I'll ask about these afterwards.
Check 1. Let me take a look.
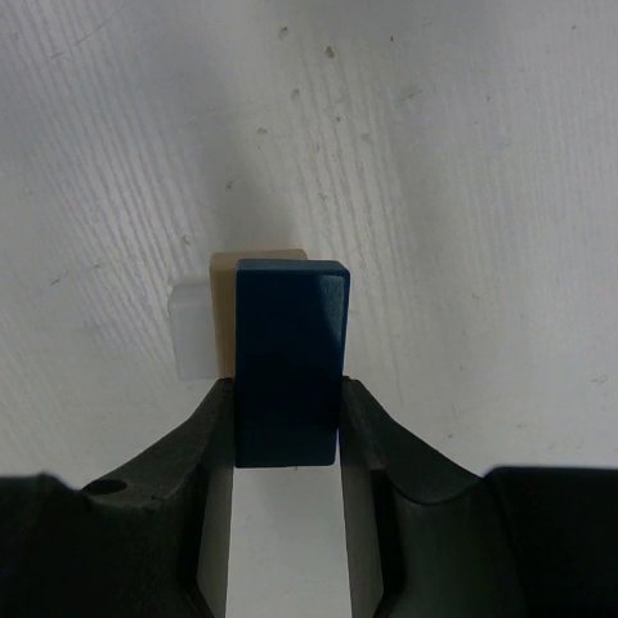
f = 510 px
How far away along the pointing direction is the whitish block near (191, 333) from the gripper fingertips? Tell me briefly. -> Around 28 millimetres forward.
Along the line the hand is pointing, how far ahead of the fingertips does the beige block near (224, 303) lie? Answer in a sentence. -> The beige block near (224, 303) is 11 millimetres ahead.
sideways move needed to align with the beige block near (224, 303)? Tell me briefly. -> Roughly 19 millimetres to the left.
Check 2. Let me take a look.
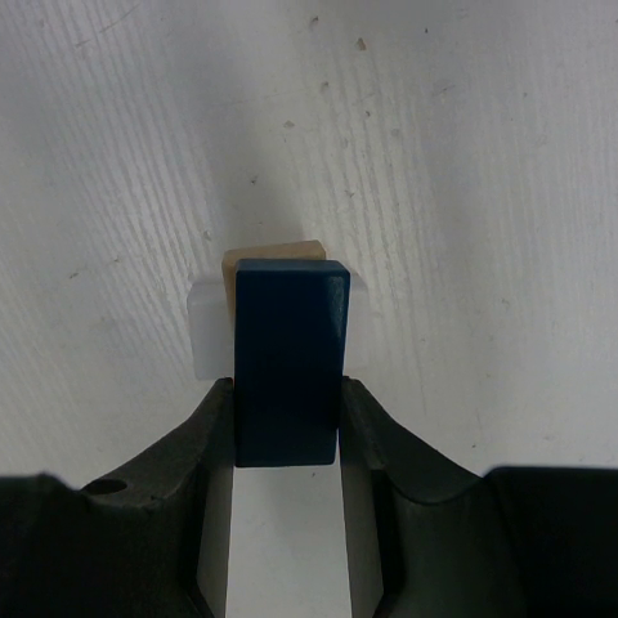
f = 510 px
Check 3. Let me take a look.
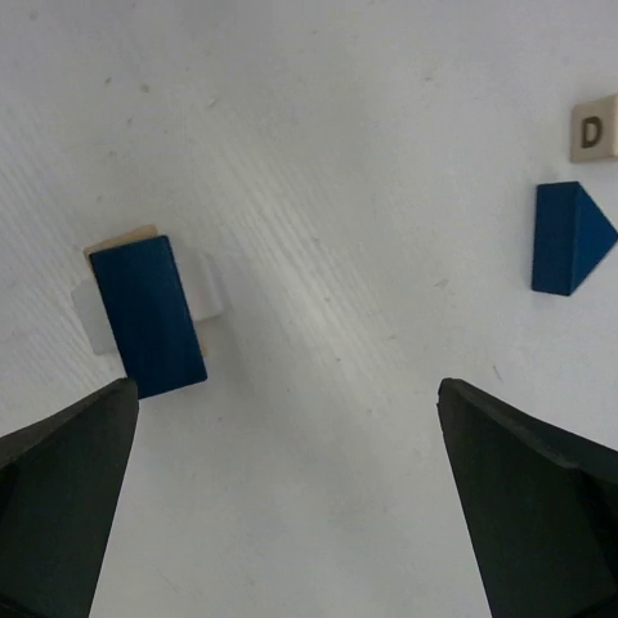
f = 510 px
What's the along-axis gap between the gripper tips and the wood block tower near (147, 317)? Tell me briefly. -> 39 millimetres in the pointing direction.
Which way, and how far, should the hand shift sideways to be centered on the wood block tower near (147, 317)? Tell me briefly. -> Something like 55 millimetres to the left.
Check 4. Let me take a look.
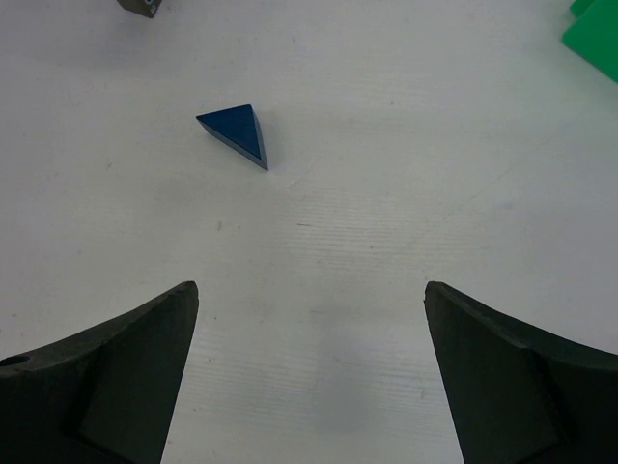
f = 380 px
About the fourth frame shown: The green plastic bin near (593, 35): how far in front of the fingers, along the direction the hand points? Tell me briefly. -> Looks like 195 millimetres.
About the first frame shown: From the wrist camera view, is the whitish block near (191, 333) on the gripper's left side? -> Yep.
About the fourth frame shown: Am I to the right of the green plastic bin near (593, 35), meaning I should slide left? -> Nope.
